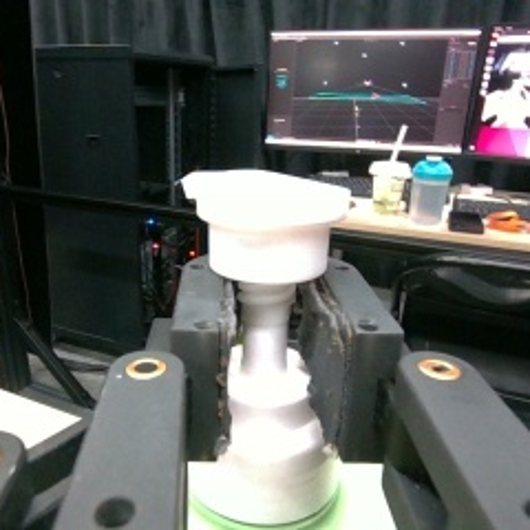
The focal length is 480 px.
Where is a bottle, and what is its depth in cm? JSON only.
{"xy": [431, 171], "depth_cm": 111.6}
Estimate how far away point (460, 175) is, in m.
1.597
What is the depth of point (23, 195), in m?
1.437
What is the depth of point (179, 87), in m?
2.063
